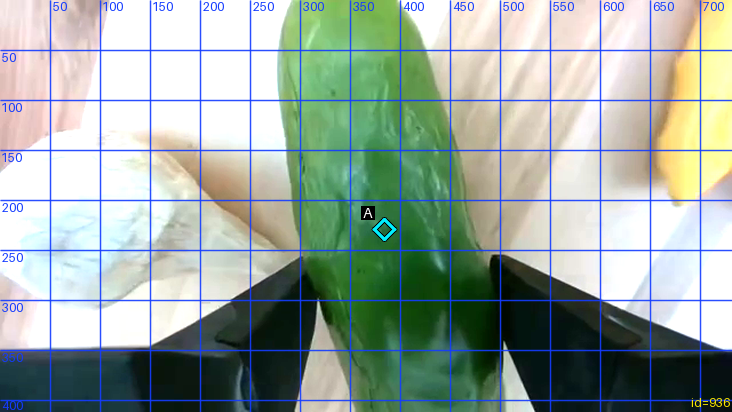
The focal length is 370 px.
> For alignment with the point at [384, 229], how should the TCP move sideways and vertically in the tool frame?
0.7 centimeters to the left, then 2.5 centimeters up.
